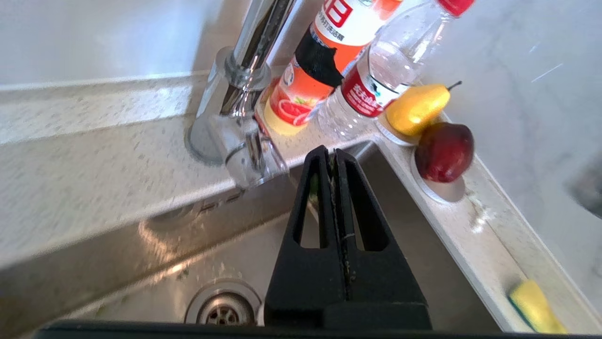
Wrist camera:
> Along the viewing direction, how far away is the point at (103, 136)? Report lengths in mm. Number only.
264
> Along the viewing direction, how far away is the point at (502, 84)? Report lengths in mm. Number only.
419
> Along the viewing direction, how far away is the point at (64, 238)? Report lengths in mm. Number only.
220
